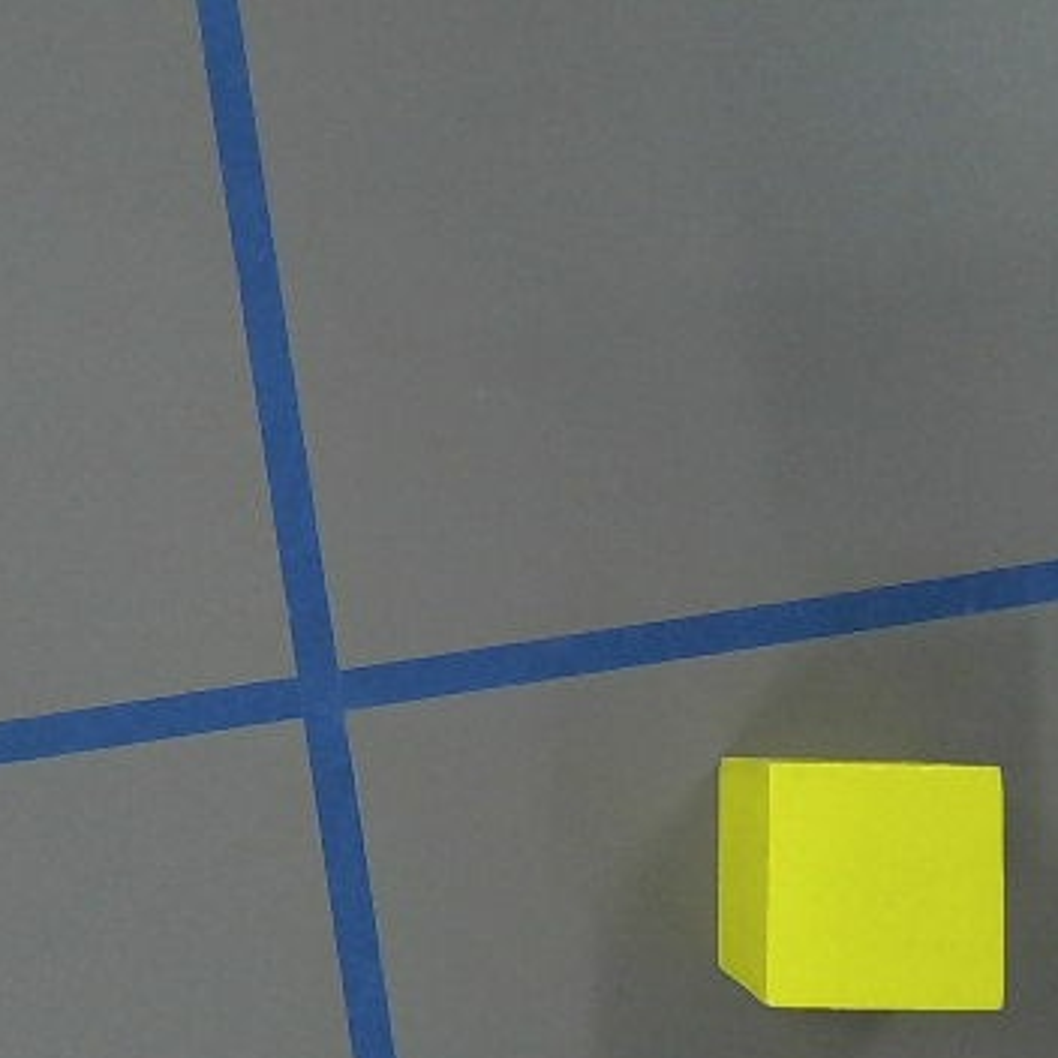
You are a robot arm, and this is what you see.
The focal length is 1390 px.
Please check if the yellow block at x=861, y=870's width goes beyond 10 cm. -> No.
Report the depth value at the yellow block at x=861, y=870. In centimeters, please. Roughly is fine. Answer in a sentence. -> In this image, the depth of the yellow block at x=861, y=870 is roughly 29 cm.
